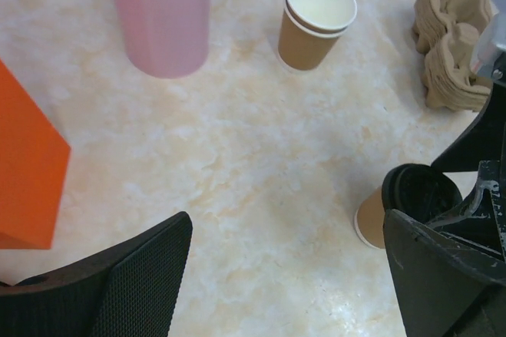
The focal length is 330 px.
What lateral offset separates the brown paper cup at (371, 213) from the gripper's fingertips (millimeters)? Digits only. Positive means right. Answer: 92
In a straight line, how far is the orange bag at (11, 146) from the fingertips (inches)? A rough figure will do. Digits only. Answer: 9
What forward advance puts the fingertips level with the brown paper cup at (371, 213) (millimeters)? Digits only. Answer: 123
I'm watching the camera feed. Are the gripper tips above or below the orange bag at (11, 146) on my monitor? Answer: below
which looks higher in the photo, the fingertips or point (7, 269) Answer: the fingertips
